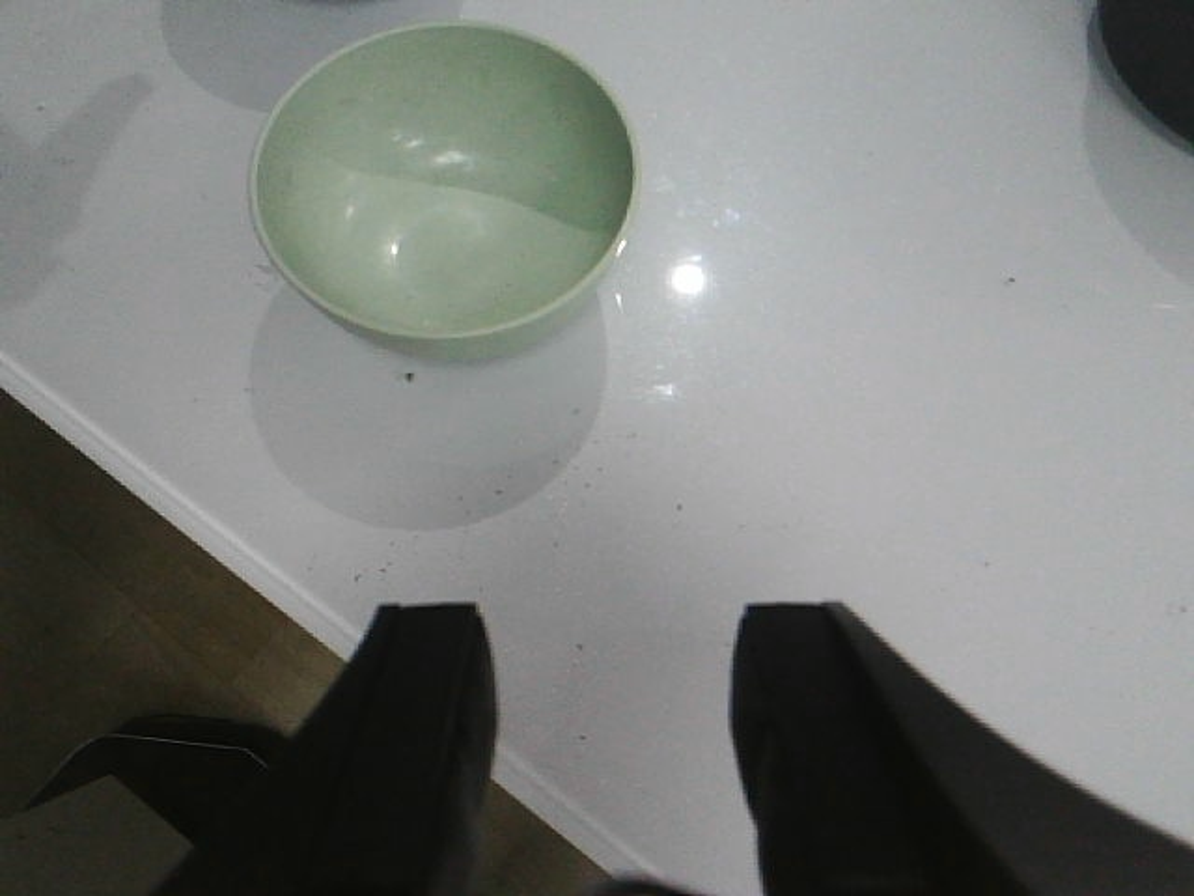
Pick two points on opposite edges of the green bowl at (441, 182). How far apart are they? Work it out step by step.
True span: about 12.7 cm
Edge pixels: (250, 181), (635, 181)
Apparent span = 635 - 250 = 385 px
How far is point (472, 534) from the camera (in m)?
0.327
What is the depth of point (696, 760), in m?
0.300
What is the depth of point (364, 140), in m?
0.349
